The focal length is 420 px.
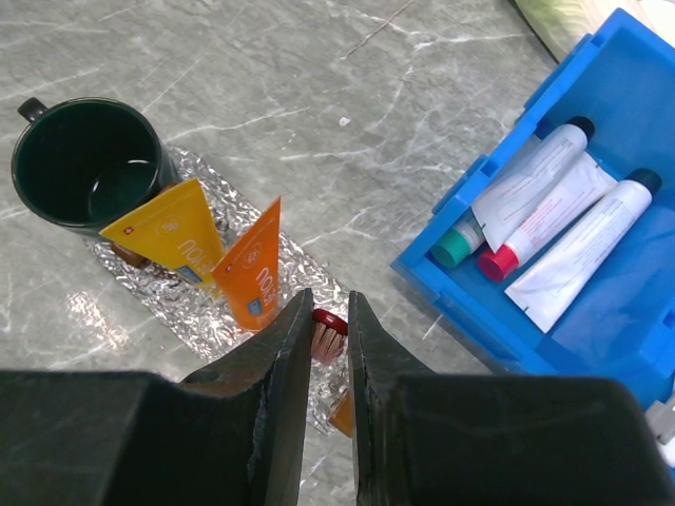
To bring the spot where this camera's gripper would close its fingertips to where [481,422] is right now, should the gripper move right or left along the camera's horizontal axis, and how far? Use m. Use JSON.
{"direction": "right", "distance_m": 0.016}

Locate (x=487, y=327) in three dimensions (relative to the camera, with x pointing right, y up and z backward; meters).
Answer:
(0.101, -0.054, -0.293)

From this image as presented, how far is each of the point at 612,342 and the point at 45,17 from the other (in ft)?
1.764

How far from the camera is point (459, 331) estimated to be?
0.346 metres

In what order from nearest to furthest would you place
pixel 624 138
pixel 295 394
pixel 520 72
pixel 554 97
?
pixel 295 394 < pixel 554 97 < pixel 624 138 < pixel 520 72

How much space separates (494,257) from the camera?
1.085ft

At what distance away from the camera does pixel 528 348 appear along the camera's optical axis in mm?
293

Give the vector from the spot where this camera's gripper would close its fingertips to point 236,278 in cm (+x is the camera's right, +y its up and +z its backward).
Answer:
(-4.6, 0.5, -4.7)

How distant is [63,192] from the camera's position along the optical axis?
0.296 metres

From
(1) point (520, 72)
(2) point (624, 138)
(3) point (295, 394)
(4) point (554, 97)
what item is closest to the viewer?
(3) point (295, 394)

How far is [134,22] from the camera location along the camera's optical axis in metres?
0.385

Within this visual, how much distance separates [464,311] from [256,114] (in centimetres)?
24.8

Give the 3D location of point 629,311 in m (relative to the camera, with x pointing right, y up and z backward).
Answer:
(0.192, -0.041, -0.278)

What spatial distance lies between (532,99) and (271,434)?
1.219 feet

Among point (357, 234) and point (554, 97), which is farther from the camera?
point (357, 234)

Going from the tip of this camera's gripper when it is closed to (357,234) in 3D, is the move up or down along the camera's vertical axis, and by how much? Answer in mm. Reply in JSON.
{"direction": "up", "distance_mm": 32}

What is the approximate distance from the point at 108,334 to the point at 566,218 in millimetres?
389

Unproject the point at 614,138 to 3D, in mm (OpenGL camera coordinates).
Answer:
(241, 100, -367)

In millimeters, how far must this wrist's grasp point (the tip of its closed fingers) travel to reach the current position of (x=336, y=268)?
200

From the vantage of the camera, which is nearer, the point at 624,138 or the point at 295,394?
the point at 295,394

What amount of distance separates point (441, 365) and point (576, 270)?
14.0 centimetres

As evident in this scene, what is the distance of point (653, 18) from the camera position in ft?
1.319

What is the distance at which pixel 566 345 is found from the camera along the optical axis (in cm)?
31.5

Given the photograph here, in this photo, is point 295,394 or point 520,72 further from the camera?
point 520,72

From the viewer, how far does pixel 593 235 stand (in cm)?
35.0

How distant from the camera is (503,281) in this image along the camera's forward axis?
35.5 centimetres

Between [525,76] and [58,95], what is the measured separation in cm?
43.8
